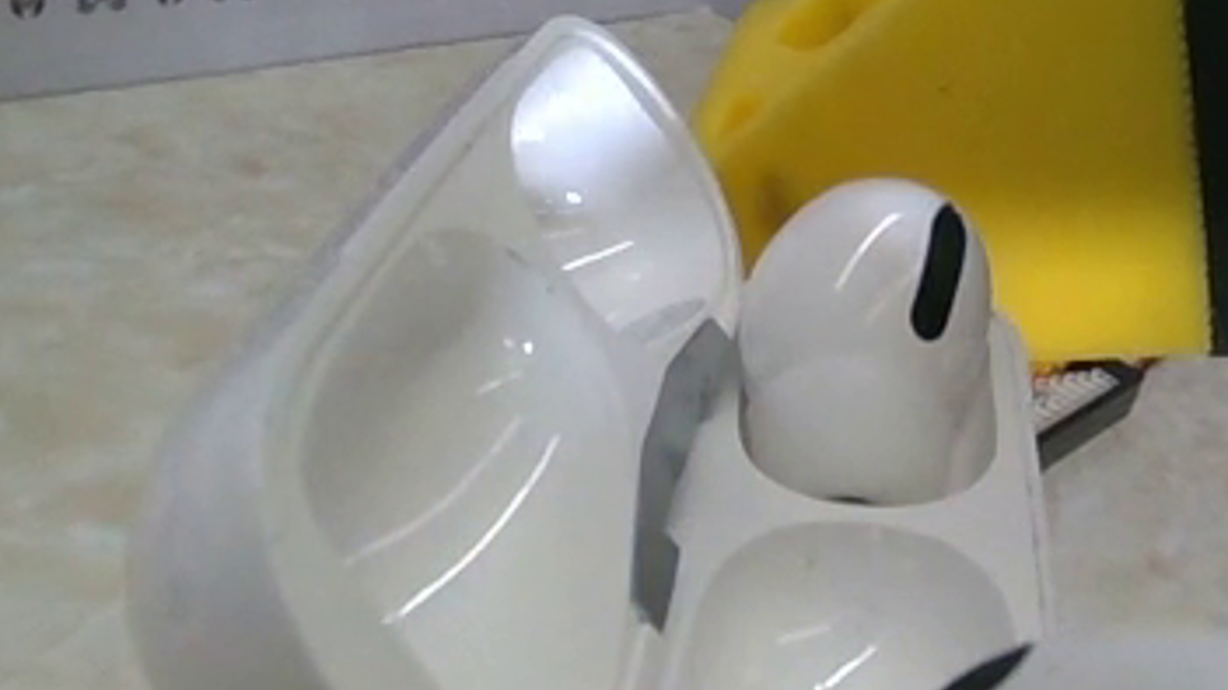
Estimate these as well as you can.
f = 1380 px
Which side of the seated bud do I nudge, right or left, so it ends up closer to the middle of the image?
right
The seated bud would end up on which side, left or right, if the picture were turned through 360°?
right
